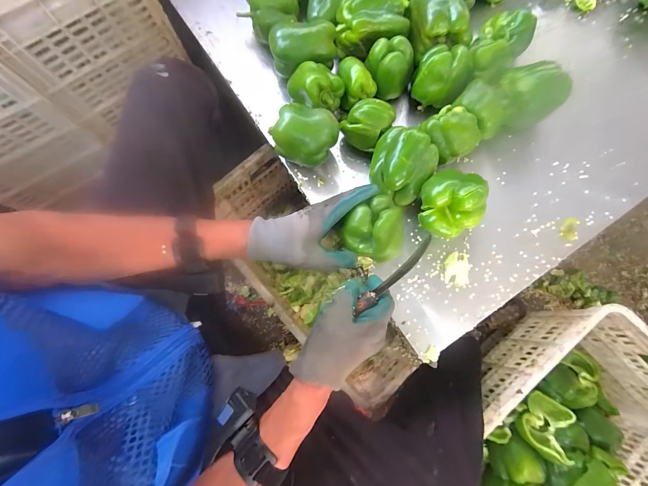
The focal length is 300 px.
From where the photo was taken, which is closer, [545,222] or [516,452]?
[545,222]

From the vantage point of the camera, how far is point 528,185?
1.651 feet

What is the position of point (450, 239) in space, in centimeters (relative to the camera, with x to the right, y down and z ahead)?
(20.8, -0.6, 48.5)

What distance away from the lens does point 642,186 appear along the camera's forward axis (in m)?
0.498

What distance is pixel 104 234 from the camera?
0.340 m

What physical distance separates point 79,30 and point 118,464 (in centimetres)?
68.4

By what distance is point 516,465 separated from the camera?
581 mm

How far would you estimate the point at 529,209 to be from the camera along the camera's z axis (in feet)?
1.615

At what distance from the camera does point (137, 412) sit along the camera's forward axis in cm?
29.2

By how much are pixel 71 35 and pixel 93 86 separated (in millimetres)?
96

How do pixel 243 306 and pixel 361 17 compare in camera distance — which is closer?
pixel 361 17

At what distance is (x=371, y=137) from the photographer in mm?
482

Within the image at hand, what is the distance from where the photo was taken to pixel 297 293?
682 mm

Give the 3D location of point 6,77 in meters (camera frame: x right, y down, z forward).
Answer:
(-0.555, -0.290, 0.525)

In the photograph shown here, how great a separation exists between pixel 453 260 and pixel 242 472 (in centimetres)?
39.4

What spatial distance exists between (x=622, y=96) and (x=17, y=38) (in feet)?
3.510

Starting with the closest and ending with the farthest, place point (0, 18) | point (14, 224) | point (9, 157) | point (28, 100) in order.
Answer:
point (14, 224) < point (0, 18) < point (28, 100) < point (9, 157)

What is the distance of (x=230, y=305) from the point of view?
0.815m

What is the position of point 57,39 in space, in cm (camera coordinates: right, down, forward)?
(-46.7, -35.9, 52.5)

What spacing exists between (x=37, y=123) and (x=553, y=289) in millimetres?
1294

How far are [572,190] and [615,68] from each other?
0.288 meters

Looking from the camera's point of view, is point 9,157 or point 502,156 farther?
point 9,157

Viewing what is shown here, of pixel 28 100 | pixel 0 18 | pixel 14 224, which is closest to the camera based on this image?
pixel 14 224
